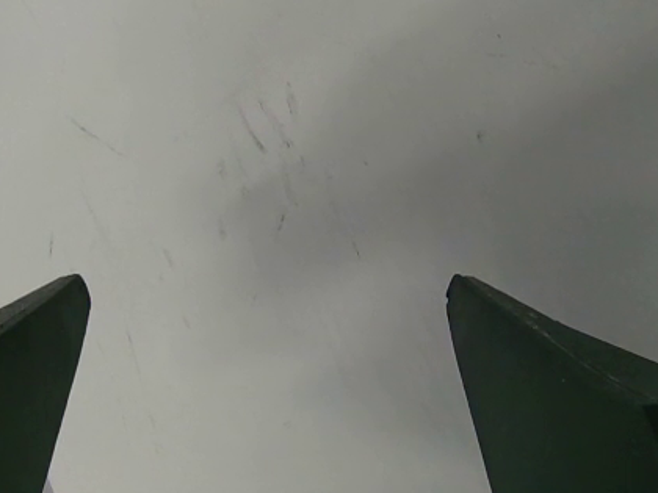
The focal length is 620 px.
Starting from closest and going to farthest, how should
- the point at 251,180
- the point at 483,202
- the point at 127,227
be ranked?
the point at 483,202 → the point at 251,180 → the point at 127,227

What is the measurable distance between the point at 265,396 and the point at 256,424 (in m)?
0.014

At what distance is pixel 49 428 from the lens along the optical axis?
12.3 centimetres

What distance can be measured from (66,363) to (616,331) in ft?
0.405

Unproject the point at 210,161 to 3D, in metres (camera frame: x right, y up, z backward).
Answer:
(-0.042, 0.030, -0.216)

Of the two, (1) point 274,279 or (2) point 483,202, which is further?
(1) point 274,279

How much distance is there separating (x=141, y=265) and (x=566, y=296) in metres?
0.172

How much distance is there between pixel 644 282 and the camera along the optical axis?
0.139 m

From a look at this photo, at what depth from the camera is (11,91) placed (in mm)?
298

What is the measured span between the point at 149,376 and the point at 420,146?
171mm

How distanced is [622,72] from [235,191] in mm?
124

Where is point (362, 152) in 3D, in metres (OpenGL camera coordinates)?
(0.009, 0.027, -0.176)

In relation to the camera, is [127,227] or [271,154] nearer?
[271,154]

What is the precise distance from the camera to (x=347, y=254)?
187 mm

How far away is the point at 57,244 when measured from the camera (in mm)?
299

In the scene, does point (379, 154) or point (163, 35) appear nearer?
point (379, 154)

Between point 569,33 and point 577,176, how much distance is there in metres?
0.031

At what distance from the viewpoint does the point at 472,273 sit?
0.536ft

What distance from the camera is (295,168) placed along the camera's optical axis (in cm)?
19.2

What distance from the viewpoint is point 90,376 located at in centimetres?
30.5

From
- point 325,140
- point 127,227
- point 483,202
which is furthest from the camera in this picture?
point 127,227

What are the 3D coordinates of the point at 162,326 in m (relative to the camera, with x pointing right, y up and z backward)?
(-0.071, -0.034, -0.256)

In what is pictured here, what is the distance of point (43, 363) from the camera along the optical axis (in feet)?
0.391
